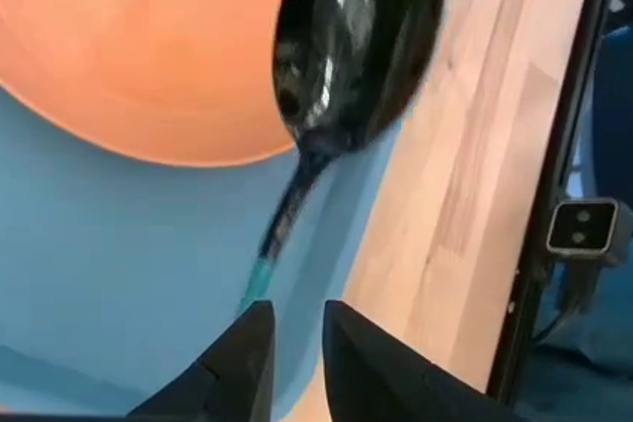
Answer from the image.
The spoon at pixel [359, 14] — how far ahead of the fingertips along the approach axis in m?
about 0.028 m
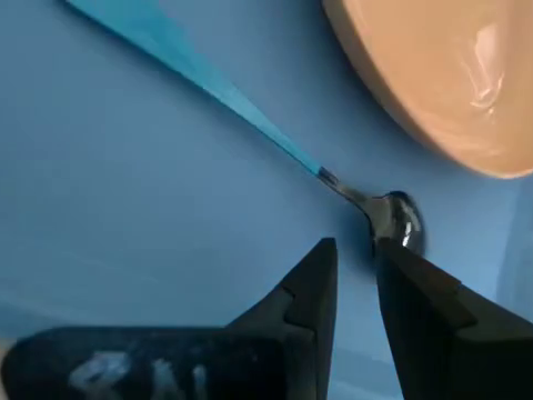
The spoon at pixel [134, 18] — how far ahead of the fingertips along the approach axis in m?
about 0.037 m
